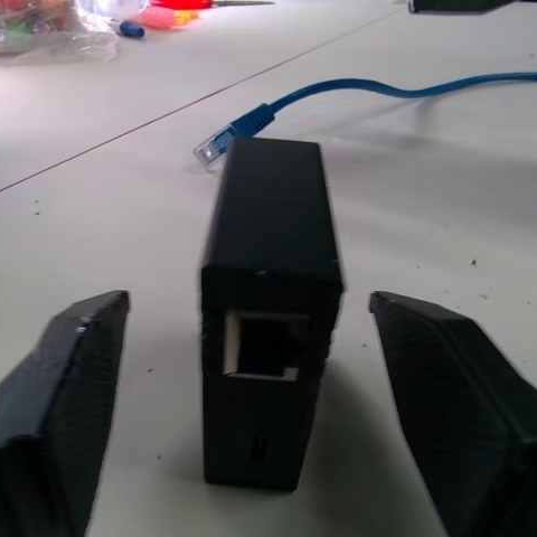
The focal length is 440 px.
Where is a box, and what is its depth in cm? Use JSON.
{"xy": [272, 308], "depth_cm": 7.2}
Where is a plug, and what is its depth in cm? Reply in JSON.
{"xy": [215, 145], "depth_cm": 20.3}
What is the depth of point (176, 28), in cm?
48.7
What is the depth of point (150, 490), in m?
0.092
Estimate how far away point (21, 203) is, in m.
0.203
